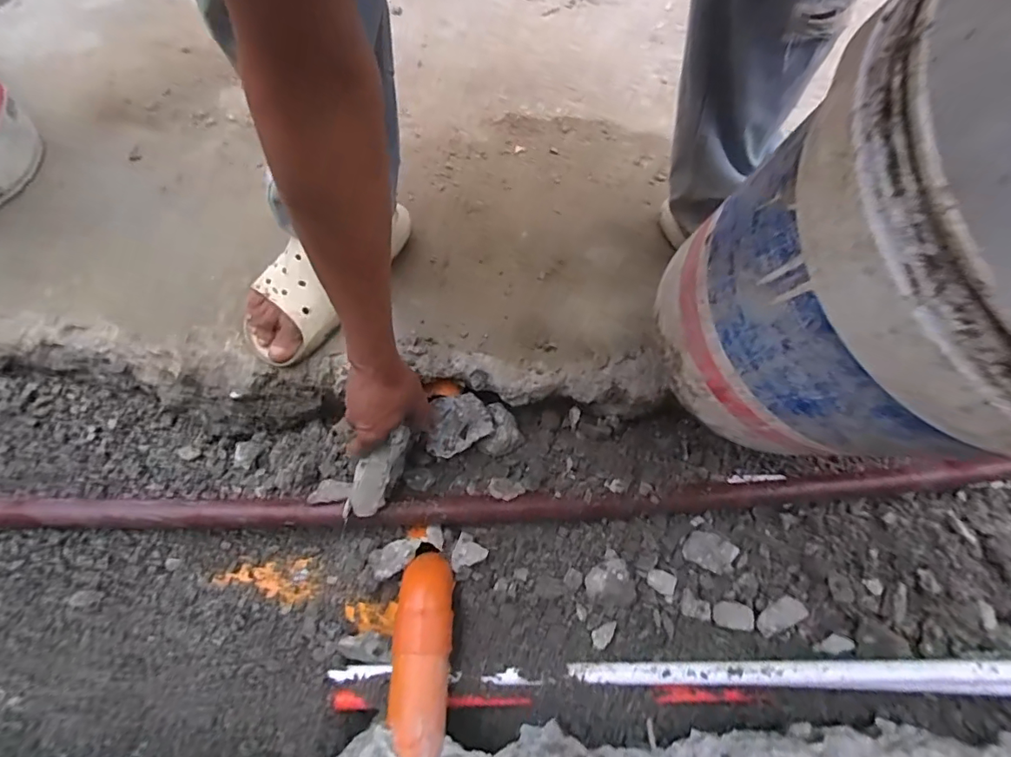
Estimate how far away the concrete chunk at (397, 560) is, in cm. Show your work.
Opposite edges: (368, 568), (420, 541)
True size ~ 6.7 cm
Apparent size = sqrt((420 - 368)**2 + (568 - 541)**2) = 59 px
Focal length ~ 490 px
Distance from the camera = focal length * true size / apparent size = 490 * 6.7 / 59 = 55.6 cm
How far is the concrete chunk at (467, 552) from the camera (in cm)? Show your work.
Opposite edges: (480, 544), (455, 572)
True size ~ 4.4 cm
Apparent size = sqrt((480 - 455)**2 + (572 - 544)**2) = 38 px
Distance from the camera = focal length * true size / apparent size = 490 * 4.4 / 38 = 56.7 cm
